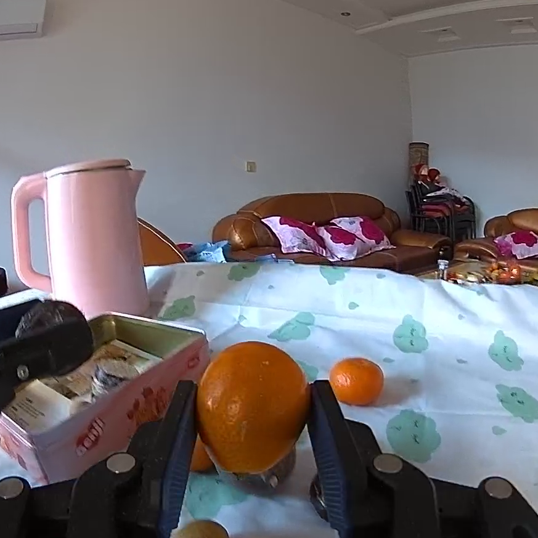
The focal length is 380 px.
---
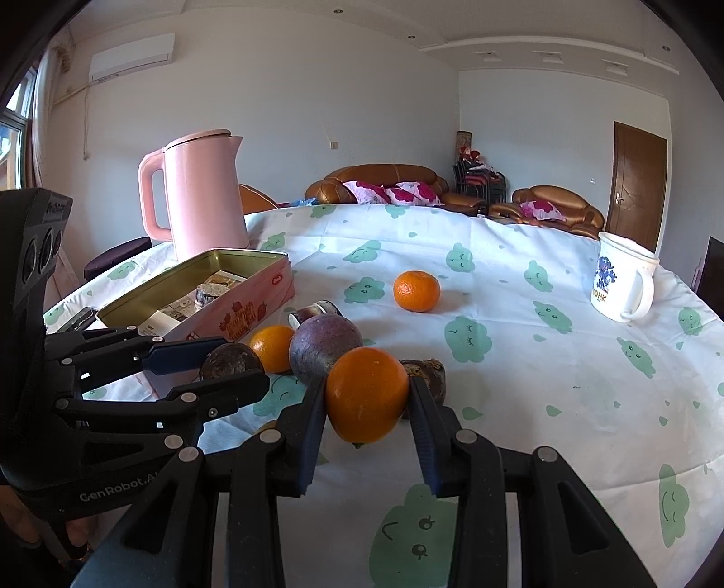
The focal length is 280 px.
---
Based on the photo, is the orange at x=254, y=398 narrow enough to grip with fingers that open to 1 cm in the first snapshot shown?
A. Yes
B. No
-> B. No
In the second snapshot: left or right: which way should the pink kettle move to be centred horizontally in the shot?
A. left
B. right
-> B. right
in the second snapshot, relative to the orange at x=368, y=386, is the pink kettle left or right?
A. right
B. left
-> B. left
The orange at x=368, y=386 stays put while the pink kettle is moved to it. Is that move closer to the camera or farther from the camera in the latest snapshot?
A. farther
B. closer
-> B. closer
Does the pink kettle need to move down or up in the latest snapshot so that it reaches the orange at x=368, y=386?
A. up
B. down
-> B. down
